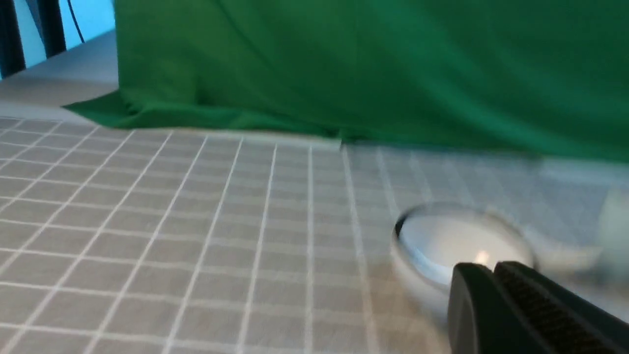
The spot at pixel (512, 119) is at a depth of 0.65 m.
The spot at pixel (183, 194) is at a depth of 0.47 m.
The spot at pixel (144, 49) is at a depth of 0.60 m.
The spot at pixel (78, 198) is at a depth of 0.44 m.
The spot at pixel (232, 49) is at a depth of 0.60 m.
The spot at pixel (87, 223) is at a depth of 0.40 m.
